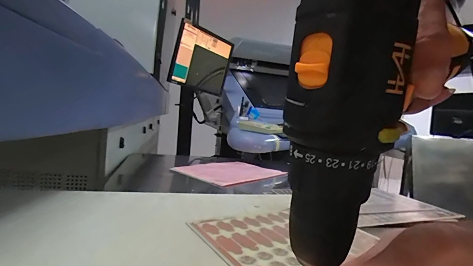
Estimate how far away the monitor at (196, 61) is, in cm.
151.0
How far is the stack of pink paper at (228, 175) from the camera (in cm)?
88.1
